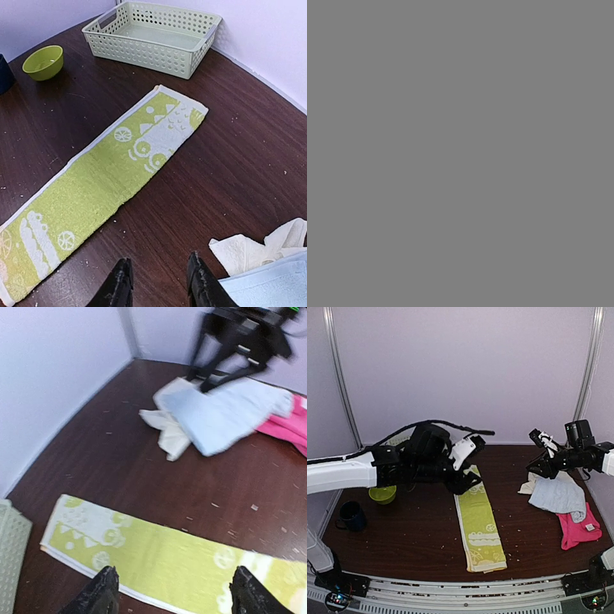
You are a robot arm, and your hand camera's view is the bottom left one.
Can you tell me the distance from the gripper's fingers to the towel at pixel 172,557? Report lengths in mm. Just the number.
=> 244
